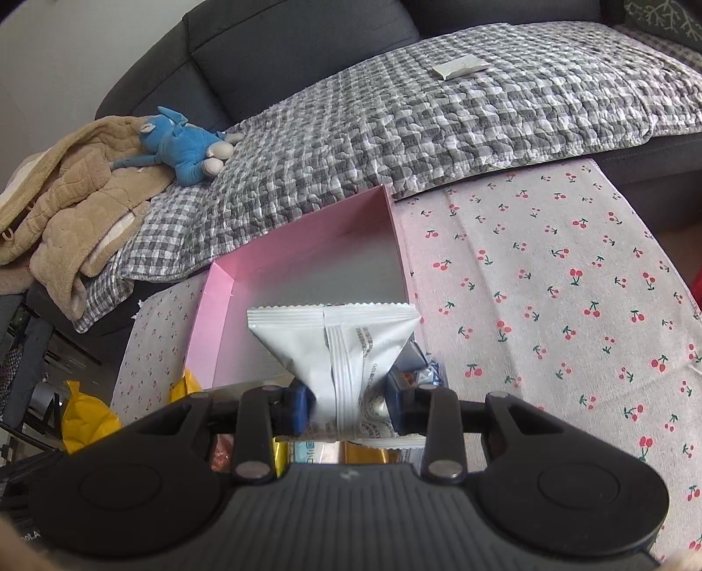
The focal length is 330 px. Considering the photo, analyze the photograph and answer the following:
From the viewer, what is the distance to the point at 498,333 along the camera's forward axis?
0.242 metres

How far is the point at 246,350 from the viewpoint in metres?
0.354

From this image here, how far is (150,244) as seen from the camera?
1.806ft

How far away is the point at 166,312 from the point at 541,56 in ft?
2.413

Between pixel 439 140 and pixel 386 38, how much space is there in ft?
1.695

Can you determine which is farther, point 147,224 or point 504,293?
point 147,224

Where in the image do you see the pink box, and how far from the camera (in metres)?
(303, 246), 0.402 metres

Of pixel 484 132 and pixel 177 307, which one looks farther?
pixel 177 307

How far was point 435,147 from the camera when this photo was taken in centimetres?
34.1

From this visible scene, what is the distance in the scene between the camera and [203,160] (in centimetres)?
66.4

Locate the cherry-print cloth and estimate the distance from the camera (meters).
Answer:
(549, 286), 0.241 meters

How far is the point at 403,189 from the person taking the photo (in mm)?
364

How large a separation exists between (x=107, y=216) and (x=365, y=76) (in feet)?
2.225

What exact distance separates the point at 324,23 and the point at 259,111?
0.968 feet

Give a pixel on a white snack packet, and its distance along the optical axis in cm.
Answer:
(338, 352), 11.0 cm

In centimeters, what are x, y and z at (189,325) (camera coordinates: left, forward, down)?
(23.3, 43.9, 4.0)

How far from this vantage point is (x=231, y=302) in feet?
1.371

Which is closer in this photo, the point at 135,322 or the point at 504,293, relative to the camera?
the point at 504,293

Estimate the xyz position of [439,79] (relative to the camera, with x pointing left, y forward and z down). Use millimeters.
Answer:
(-134, 388, -321)

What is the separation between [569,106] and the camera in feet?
0.912
